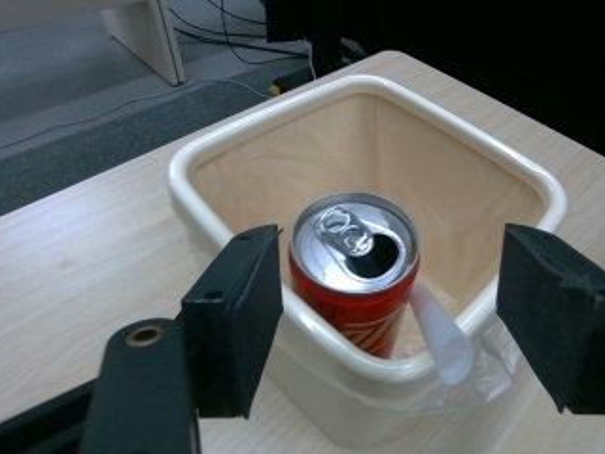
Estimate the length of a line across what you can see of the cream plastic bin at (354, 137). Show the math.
Actual span ≈ 19.6 cm
Opposite edges: (314, 89), (472, 405)
Span in pixels = √((472 − 314)² + (405 − 89)²) = 353 px
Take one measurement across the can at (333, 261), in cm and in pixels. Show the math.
Actual span ≈ 5.1 cm
Opposite edges: (290, 248), (411, 286)
Span in pixels = √((411 − 290)² + (286 − 248)²) = 127 px
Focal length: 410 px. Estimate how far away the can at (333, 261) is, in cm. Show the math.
Depth = focal length × actual span / span in pixels = 410 × 5.1 / 127 = 16.5 cm
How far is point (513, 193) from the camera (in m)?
0.238
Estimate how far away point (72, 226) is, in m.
0.349
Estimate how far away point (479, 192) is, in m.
0.256
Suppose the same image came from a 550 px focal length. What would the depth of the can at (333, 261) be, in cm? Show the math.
Depth = focal length × actual span / span in pixels = 550 × 5.1 / 127 = 22.1 cm
